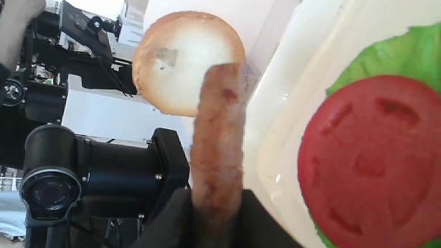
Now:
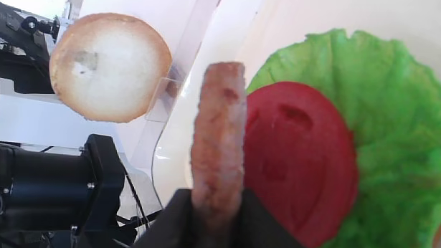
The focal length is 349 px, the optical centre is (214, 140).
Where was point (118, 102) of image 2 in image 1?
[192, 96]
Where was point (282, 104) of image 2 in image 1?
[381, 98]
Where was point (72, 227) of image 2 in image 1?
[140, 216]
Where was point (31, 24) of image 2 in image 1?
[96, 23]
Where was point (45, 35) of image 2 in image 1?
[108, 34]
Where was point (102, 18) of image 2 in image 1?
[183, 16]
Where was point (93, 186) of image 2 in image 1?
[160, 177]
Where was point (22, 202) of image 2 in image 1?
[97, 189]
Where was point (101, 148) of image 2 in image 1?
[167, 141]
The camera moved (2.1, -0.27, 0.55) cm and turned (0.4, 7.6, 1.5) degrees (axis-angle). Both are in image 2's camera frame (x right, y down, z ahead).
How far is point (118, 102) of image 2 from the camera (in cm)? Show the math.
Match in image 1: (192, 96)
Lens distortion: small
With the camera's turn undone = (192, 96) rotated by (-0.4, -7.6, -1.5) degrees = (144, 99)
Parallax in x = 144 - 118 = 26 px
Pixels from centre = 144 - 214 = -70 px
Depth = (focal length × move right - pixels from centre × move ahead) / parallax = (349 × 2.1 - (-70) × 0.55) / 26 = (732.9 - (-38.5)) / 26 = 771.4 / 26 = 29.7 cm
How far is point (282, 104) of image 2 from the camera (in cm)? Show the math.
Match in image 1: (381, 98)
Lens distortion: small
With the camera's turn undone = (381, 98) rotated by (-0.4, -7.6, -1.5) degrees = (326, 99)
Parallax in x = 326 - 282 = 44 px
Pixels from centre = 326 - 214 = 112 px
Depth = (focal length × move right - pixels from centre × move ahead) / parallax = (349 × 2.1 - 112 × 0.55) / 44 = (732.9 - 61.6) / 44 = 671.3 / 44 = 15.3 cm
